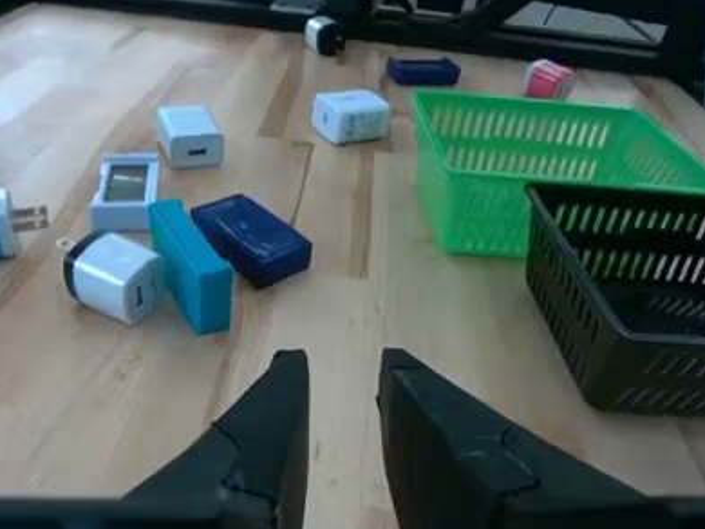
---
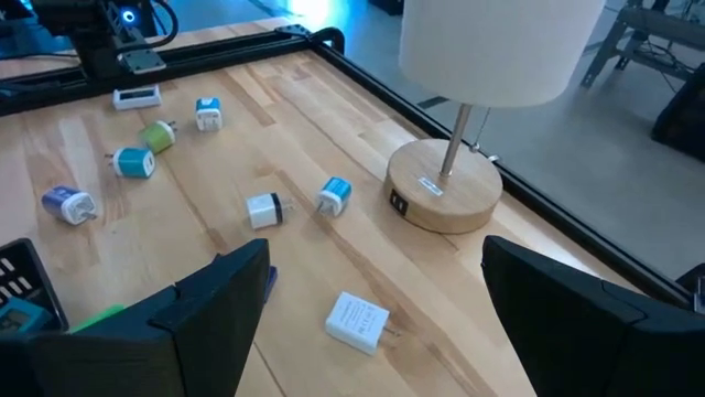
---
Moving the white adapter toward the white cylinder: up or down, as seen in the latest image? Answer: up
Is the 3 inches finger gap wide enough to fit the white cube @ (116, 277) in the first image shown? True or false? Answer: true
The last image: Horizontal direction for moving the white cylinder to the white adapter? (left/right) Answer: left
